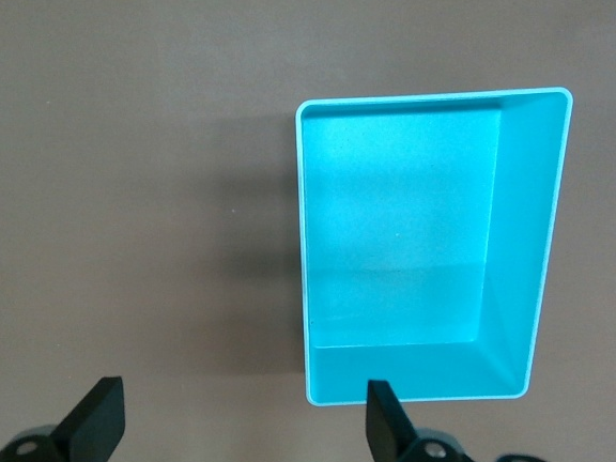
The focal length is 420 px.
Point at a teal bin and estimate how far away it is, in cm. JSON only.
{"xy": [429, 193], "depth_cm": 48.1}
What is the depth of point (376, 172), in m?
0.47
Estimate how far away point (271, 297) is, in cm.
52.4
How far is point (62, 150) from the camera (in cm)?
47.3
